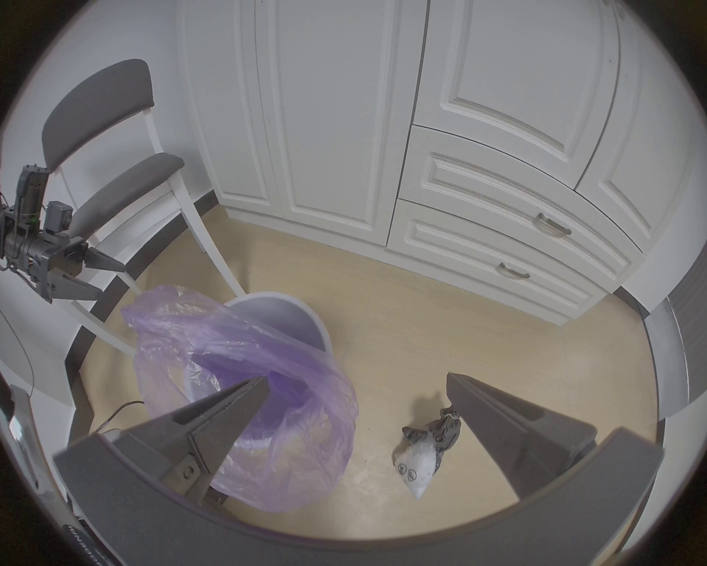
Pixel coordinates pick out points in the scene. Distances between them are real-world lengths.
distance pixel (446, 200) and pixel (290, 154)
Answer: That's roughly 44.2 centimeters.
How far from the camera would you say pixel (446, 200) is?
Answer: I'd estimate 41.4 centimeters.
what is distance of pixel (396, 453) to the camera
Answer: 33.7 centimeters from the camera.
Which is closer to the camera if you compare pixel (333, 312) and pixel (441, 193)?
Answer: The closer one is pixel (441, 193).
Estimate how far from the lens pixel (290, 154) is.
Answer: The camera is 47.0 centimeters from pixel (290, 154).
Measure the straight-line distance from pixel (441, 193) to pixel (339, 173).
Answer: It comes to 26.9 centimeters.
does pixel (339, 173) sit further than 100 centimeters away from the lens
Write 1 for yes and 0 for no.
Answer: 0
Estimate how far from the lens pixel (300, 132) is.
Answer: 41.0 centimeters, roughly.
